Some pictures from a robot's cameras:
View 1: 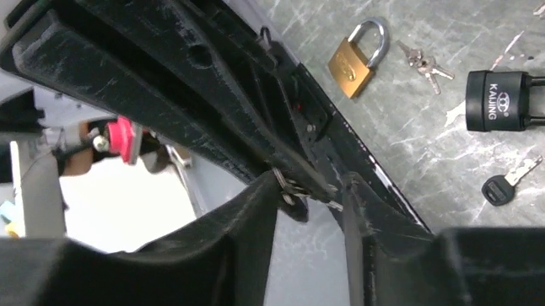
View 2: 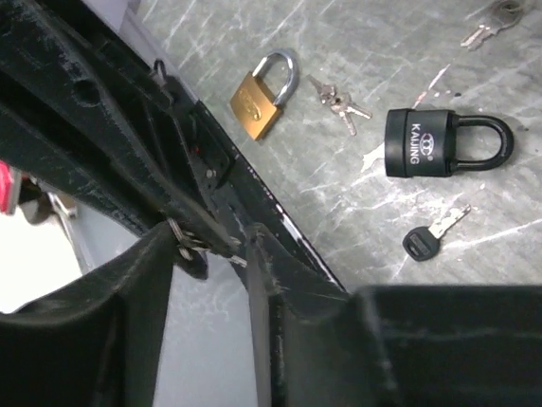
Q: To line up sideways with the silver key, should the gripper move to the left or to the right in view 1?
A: Right.
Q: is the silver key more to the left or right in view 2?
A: Right.
